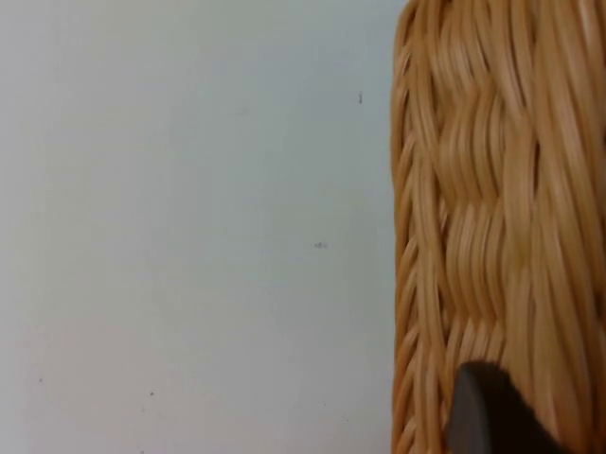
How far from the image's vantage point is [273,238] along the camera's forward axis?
255 mm

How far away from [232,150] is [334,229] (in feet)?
0.20

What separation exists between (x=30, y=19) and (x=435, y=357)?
0.19 metres

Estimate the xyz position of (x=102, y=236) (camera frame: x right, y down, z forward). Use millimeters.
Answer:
(-78, 0, 224)

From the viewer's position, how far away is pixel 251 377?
9.73 inches

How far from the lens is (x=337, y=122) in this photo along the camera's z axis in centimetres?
27.4

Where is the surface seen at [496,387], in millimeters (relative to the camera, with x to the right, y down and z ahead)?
(41, 33, 128)

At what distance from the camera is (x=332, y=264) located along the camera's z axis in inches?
10.55

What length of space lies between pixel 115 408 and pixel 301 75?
16.3 cm

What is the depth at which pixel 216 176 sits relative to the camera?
0.25m

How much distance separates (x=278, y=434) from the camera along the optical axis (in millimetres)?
251

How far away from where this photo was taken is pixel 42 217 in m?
0.22

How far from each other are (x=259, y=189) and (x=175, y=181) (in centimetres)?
3.7

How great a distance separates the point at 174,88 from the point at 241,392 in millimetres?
130

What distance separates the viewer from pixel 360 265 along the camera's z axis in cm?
27.4

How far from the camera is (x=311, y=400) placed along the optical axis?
259 millimetres

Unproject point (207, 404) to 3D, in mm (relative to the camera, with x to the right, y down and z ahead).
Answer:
(-40, 68, 238)
